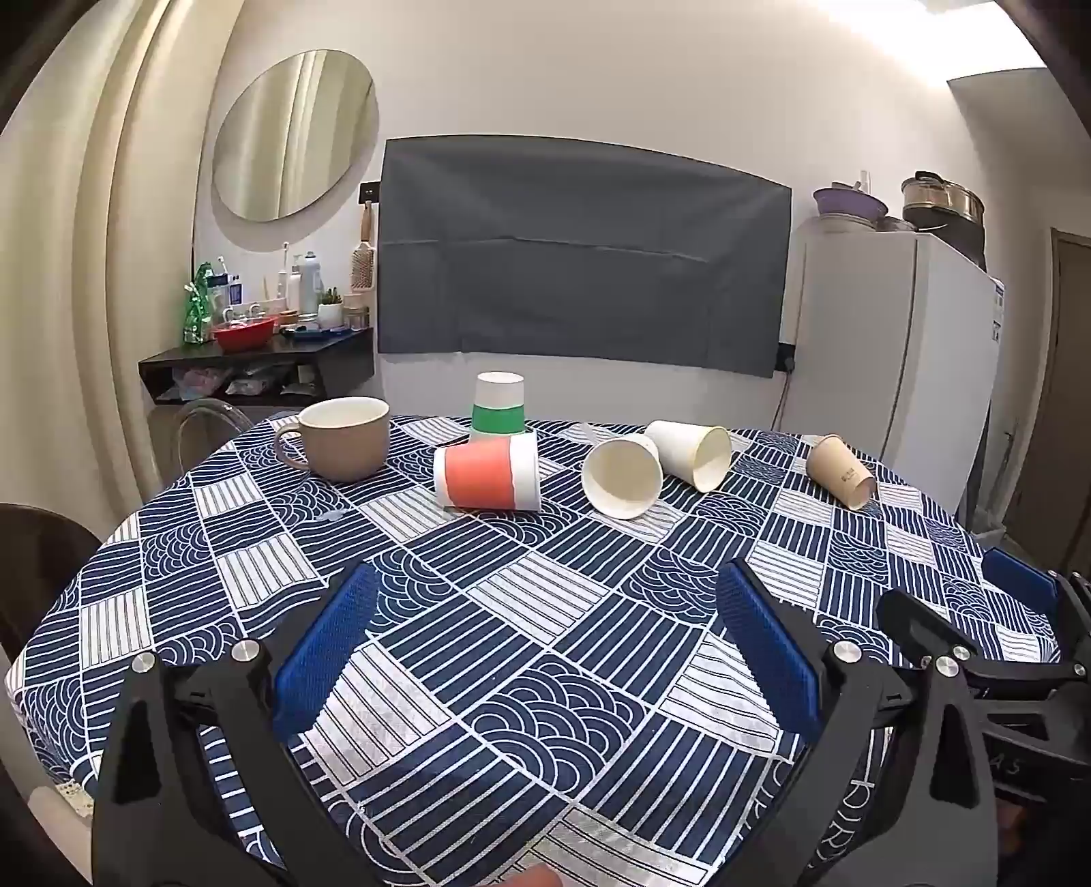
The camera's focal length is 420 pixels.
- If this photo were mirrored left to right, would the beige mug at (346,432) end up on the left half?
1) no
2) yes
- 1)
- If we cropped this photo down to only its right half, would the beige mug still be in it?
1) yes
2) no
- 2)
